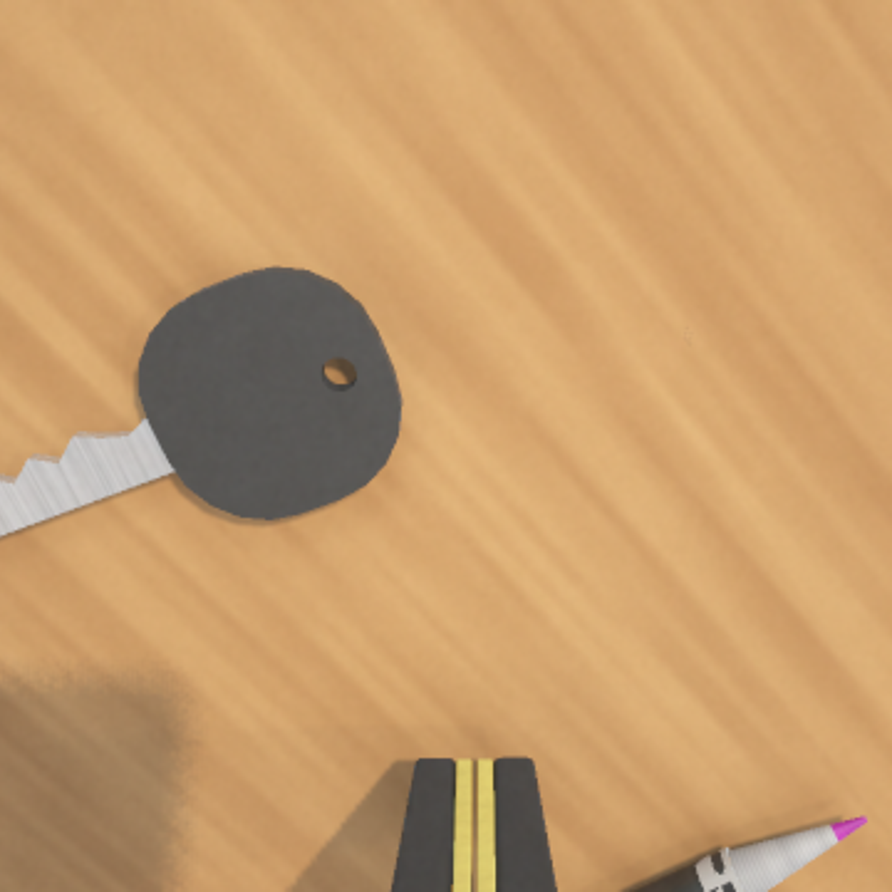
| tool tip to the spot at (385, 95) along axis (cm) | 1.0 |
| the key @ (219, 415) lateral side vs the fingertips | left |
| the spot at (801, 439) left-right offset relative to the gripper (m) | right by 0.039 |
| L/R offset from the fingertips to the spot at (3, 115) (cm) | left by 4.9 |
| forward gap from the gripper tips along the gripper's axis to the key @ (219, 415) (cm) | 0.6 |
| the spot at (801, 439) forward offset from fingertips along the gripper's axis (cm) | 0.9 |
